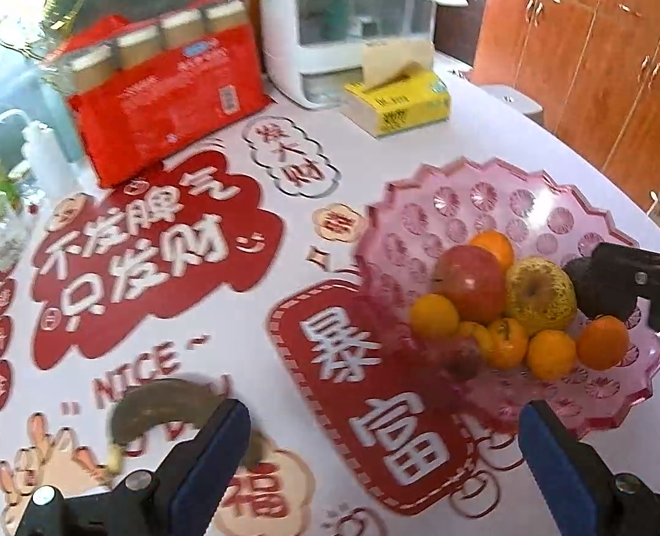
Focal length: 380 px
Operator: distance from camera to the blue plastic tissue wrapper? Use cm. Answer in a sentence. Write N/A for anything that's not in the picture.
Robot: N/A
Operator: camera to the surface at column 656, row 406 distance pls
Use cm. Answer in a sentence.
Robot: It's roughly 23.6 cm from the lens.
